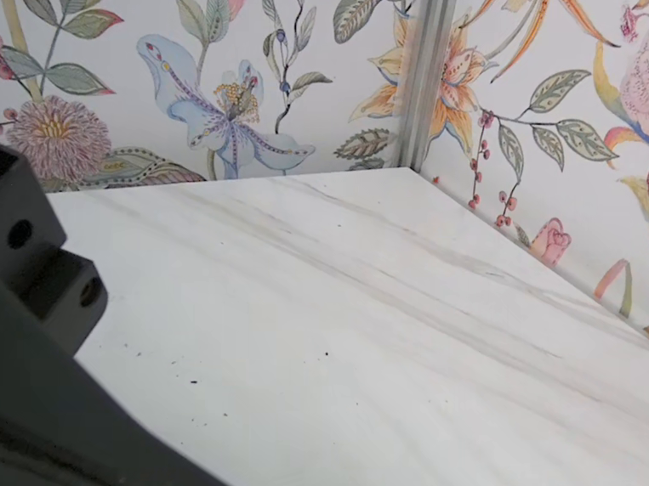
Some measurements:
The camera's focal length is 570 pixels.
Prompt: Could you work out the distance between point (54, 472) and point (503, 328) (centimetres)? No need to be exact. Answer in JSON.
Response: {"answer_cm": 48}

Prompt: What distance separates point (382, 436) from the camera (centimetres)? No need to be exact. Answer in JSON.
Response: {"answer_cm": 39}

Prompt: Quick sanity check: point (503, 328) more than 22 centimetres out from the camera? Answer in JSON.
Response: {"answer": true}

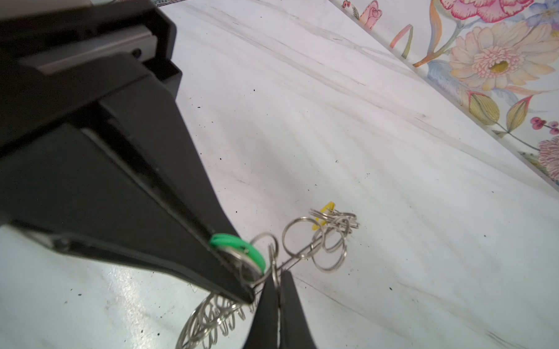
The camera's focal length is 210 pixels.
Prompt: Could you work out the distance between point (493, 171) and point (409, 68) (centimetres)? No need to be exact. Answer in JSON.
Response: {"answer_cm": 24}

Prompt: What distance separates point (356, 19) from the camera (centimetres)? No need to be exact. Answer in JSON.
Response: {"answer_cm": 53}

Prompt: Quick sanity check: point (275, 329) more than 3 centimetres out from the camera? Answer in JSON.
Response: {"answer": true}

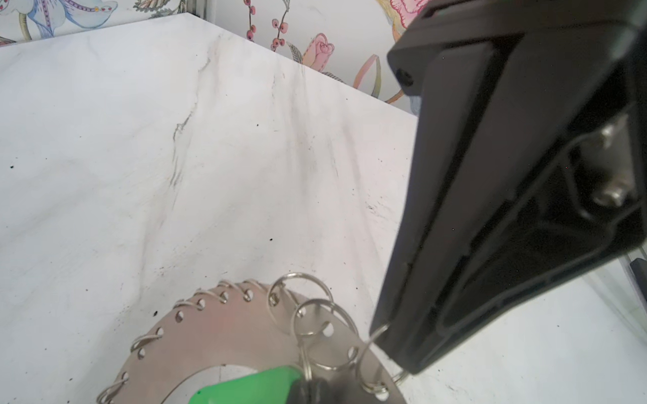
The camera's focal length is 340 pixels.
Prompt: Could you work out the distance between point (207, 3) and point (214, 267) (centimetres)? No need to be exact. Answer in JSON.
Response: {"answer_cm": 60}

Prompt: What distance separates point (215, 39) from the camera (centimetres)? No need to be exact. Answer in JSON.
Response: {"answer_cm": 54}

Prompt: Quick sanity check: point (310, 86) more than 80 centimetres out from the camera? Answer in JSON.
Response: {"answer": false}

